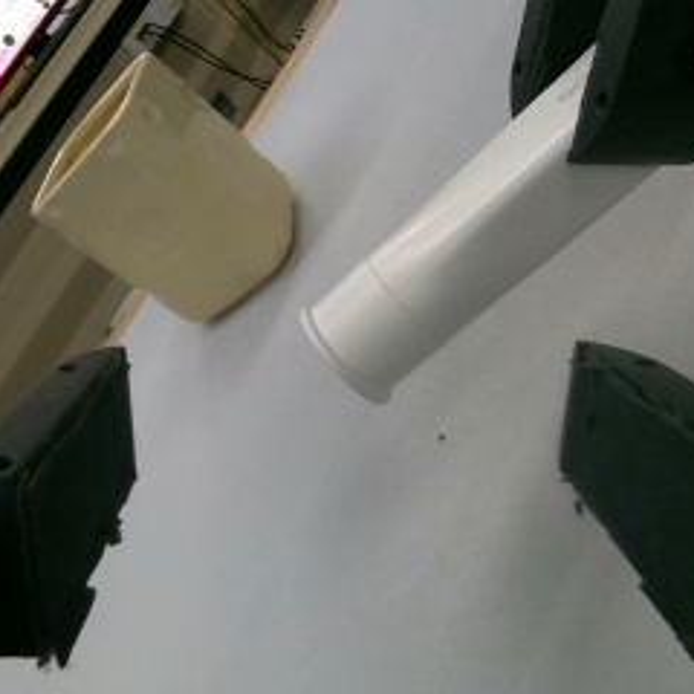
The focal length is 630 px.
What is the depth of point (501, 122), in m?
0.256
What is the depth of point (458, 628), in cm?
15.8
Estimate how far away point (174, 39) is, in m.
1.456
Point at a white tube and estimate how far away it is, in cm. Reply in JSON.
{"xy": [519, 200], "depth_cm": 11.2}
